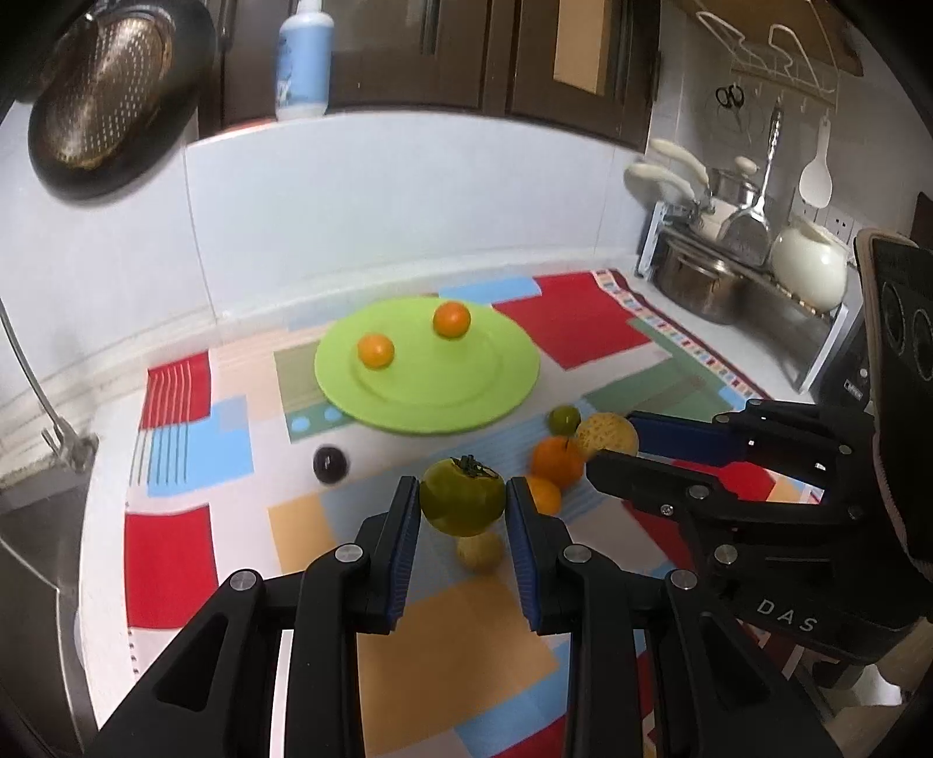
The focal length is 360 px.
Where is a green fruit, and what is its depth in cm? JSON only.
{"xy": [461, 495], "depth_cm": 10.7}
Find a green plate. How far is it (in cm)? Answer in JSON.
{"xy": [438, 385], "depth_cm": 32.9}
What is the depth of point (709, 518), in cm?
8.5
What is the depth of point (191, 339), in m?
0.311
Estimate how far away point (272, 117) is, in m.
0.258
